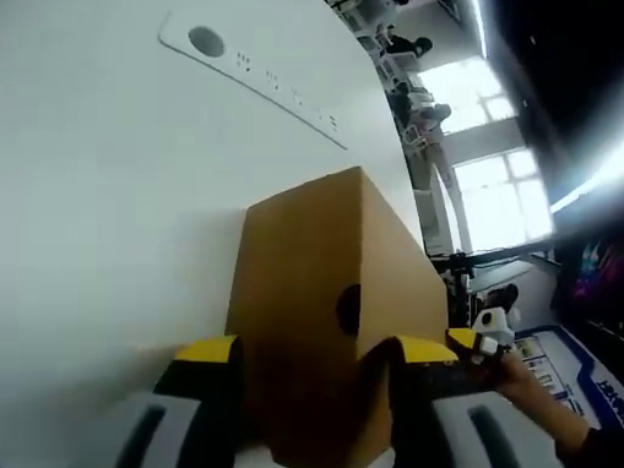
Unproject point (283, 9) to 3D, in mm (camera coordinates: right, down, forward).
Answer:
(-45, -363, 300)

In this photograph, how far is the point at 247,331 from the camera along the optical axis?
0.404 ft

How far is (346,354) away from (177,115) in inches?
6.28

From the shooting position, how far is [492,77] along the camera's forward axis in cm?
366.3

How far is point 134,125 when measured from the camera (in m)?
0.11

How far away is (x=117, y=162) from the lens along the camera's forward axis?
99 millimetres

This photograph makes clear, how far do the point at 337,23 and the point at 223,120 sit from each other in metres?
0.67

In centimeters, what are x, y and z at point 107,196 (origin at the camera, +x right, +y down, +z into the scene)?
(-9.6, -1.7, 9.3)

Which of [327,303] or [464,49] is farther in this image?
[464,49]

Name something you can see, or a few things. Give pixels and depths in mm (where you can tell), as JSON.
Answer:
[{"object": "white table", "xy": [85, 200]}, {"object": "long white strip", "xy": [250, 75], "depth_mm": 202}, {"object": "shoe box", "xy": [324, 310], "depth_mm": 107}]

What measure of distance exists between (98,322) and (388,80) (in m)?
4.16

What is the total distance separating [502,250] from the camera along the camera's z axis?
726mm

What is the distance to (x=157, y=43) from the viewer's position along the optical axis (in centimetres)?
12.2

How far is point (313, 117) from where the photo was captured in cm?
28.4

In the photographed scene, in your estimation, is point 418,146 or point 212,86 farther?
point 418,146

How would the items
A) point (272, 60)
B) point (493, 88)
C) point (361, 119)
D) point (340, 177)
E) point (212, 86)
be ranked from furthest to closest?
point (493, 88)
point (361, 119)
point (272, 60)
point (212, 86)
point (340, 177)

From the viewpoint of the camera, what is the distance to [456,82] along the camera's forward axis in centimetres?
404.3

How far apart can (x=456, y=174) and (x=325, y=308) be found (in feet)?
16.93
